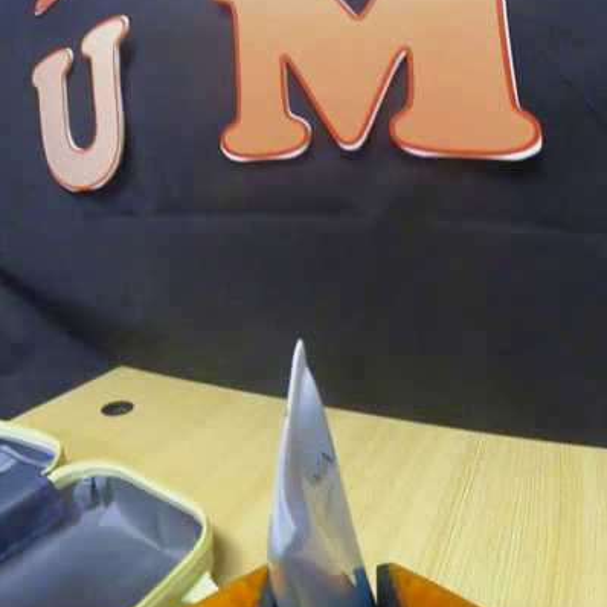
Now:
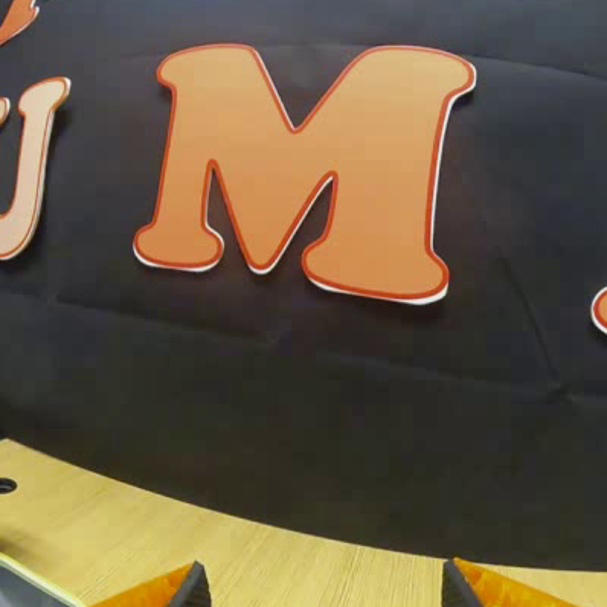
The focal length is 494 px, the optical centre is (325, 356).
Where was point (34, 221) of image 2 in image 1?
[119, 146]
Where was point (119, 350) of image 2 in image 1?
[223, 252]
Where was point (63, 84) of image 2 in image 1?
[121, 22]
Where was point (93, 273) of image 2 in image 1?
[186, 182]
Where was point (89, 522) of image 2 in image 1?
[207, 430]
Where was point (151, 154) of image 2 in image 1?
[223, 62]
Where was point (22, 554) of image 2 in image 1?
[140, 465]
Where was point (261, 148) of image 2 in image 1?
[329, 38]
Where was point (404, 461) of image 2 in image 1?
[525, 334]
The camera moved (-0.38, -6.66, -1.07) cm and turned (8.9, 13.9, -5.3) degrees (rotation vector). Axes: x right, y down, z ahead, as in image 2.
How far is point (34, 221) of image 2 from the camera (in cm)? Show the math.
Same point in image 1: (119, 146)
Lens distortion: too large to triangulate
Estimated depth: about 56.2 cm
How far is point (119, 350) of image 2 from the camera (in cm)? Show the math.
Same point in image 1: (223, 252)
Lens distortion: too large to triangulate
Estimated depth: about 58.9 cm
